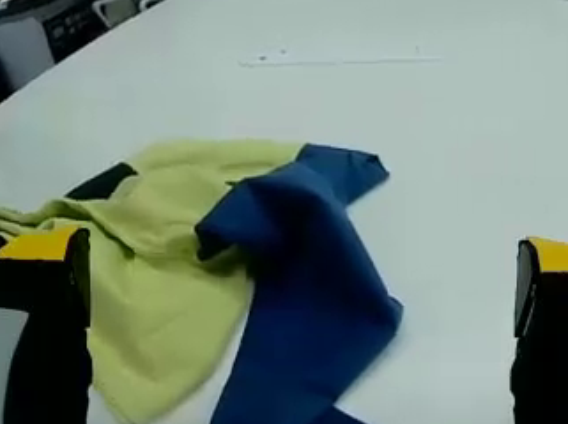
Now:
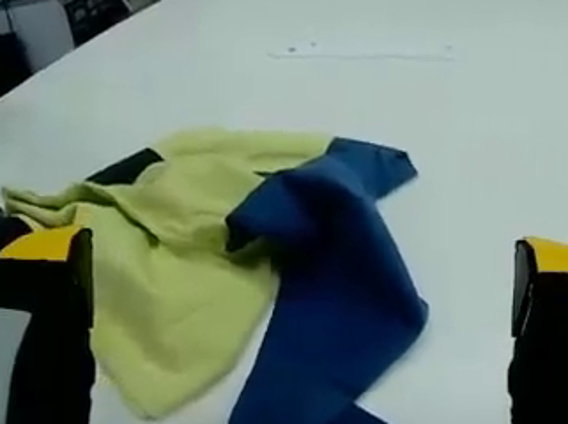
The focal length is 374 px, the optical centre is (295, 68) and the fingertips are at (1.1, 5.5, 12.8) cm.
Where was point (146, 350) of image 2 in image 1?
[124, 358]
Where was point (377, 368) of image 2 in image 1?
[353, 370]
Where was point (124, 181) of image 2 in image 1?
[100, 195]
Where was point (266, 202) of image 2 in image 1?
[234, 211]
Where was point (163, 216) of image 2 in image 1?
[137, 228]
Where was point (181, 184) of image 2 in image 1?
[152, 196]
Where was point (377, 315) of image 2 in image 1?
[350, 318]
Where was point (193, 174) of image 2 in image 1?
[166, 185]
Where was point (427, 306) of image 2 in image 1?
[401, 307]
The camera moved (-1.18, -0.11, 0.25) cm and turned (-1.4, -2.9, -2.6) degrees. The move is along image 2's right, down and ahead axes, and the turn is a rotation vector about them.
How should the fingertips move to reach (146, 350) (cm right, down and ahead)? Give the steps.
Match in image 1: (124, 358)
Lens distortion: too large to triangulate
Depth by eye ≈ 15.5 cm
Right of the camera ≈ -8.5 cm
Down from the camera ≈ 16.0 cm
Offset = (right, down, depth) - fingertips = (-8.5, 16.0, 15.5) - (1.1, 5.5, 12.8) = (-9.6, 10.5, 2.7) cm
Between the fingers? no
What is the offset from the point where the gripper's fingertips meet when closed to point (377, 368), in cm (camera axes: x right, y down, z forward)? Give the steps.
Match in image 1: (353, 370)
Lens distortion: too large to triangulate
Depth by eye ≈ 14.2 cm
Right of the camera ≈ 4.2 cm
Down from the camera ≈ 15.3 cm
Offset = (right, down, depth) - fingertips = (4.2, 15.3, 14.2) - (1.1, 5.5, 12.8) = (3.1, 9.8, 1.4) cm
Between the fingers? no
